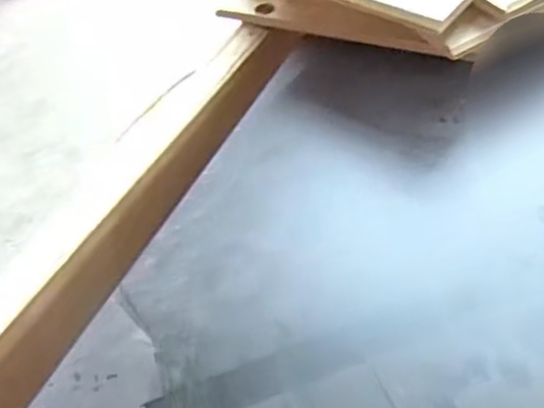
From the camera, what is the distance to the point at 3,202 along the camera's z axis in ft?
6.842

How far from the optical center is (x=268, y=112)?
1.022 meters

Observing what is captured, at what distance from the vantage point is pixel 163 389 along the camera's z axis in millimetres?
785

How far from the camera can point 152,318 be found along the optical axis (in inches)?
32.53

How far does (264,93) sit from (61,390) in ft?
1.721

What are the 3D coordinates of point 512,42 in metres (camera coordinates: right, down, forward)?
(0.367, -0.246, 1.006)

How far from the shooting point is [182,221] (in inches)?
36.98

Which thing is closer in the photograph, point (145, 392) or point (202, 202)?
point (145, 392)

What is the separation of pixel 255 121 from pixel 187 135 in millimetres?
113

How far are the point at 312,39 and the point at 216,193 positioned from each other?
330 millimetres

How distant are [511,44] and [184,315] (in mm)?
629

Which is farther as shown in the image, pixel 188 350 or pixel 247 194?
pixel 247 194

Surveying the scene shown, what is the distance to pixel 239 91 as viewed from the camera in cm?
109.1

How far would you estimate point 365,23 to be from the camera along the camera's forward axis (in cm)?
105.0

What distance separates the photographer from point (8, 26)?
251.2 centimetres

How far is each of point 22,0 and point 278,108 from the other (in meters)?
1.932

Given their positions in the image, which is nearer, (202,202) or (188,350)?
(188,350)

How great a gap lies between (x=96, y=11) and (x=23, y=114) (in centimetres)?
61.3

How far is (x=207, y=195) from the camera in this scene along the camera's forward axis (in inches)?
37.43

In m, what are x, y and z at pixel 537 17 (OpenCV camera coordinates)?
(0.404, -0.283, 1.002)

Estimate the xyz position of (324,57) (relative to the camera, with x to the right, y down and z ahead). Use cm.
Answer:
(8.4, -23.2, 107.7)
